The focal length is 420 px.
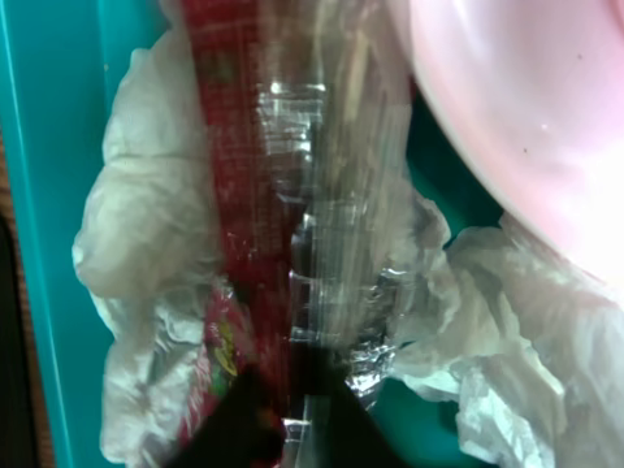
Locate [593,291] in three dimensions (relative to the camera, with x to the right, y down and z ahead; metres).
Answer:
(0.050, 0.010, 0.078)

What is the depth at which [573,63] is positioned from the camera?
0.270 feet

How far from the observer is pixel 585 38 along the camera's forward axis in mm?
81

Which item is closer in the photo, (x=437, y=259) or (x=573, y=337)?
(x=573, y=337)

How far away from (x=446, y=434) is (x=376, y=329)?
58 millimetres

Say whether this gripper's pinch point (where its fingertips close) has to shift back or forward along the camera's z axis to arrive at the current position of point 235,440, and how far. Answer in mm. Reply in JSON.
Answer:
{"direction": "back", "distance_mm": 34}

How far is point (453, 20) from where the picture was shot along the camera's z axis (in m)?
0.076

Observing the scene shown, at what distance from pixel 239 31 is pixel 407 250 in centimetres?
5.2

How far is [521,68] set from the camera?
0.266 feet

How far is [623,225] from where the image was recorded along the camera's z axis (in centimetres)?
8.6

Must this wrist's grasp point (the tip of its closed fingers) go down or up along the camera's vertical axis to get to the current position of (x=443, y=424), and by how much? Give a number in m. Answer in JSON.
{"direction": "down", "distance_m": 0.020}

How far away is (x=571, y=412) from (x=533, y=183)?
0.133 ft

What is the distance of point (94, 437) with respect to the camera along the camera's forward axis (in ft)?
0.382

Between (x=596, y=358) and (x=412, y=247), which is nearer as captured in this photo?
(x=596, y=358)

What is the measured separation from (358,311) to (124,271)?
0.157 feet

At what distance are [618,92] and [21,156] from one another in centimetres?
12.1

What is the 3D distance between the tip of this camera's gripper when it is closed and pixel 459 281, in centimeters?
4.5

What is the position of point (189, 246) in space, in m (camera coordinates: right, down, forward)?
(-0.025, 0.003, 0.084)

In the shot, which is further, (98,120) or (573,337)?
(98,120)

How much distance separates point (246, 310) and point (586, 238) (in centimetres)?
6.7

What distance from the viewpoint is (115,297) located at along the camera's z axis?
0.087 meters

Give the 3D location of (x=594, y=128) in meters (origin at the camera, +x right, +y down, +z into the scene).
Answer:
(0.056, -0.021, 0.085)

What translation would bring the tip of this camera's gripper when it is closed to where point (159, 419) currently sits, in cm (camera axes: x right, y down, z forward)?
(-3.0, 0.9, 0.0)

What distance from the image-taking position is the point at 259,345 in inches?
3.16

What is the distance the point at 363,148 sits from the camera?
7.6 centimetres
